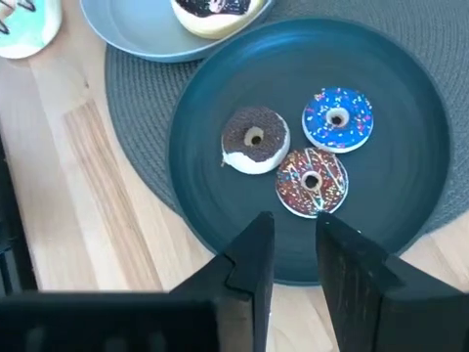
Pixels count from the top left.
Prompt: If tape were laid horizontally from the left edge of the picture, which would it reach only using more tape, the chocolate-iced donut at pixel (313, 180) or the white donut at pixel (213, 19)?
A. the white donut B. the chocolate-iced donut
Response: B

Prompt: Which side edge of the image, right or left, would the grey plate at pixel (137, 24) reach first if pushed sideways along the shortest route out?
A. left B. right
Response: A

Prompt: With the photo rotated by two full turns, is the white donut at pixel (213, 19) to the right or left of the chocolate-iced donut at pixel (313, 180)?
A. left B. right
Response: A

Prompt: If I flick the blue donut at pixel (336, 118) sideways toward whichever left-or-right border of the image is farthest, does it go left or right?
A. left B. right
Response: A

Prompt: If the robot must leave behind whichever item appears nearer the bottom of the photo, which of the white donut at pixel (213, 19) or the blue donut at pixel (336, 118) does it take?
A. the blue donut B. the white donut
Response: B

